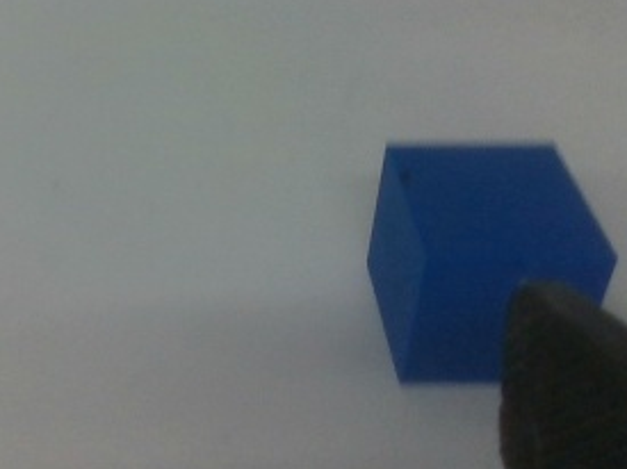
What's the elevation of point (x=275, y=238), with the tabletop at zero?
Its height is 0.0 cm.
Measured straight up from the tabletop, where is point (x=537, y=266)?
Its height is 4.7 cm.
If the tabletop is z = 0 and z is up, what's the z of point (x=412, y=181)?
Its height is 5.0 cm.
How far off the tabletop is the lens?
It's 23.3 cm up.
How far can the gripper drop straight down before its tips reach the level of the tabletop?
I'd estimate 14.0 cm.
